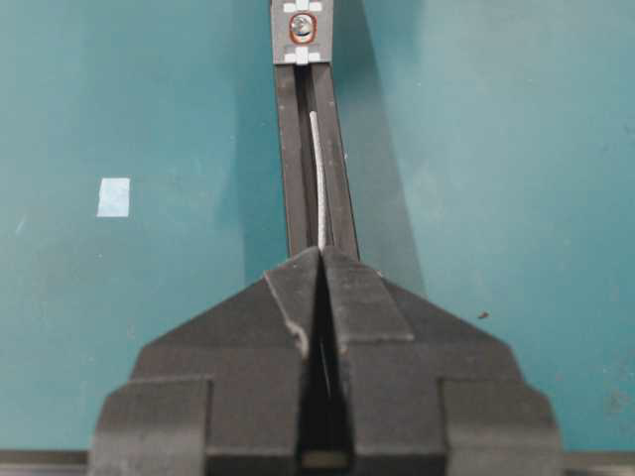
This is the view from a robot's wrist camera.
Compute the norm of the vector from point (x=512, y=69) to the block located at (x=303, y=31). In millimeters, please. ~118 mm
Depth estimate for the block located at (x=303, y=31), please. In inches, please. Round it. ~8 in
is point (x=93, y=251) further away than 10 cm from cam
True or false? true
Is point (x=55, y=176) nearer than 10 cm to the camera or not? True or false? false
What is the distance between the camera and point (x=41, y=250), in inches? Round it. ~9 in
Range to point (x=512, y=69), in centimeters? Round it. ~29 cm
